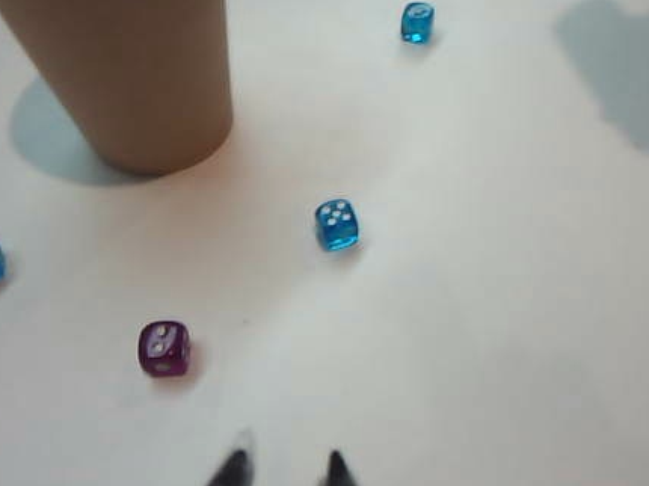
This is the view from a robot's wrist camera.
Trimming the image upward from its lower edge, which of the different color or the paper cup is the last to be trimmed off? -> the paper cup
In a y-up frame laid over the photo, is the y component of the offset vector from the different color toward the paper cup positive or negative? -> positive
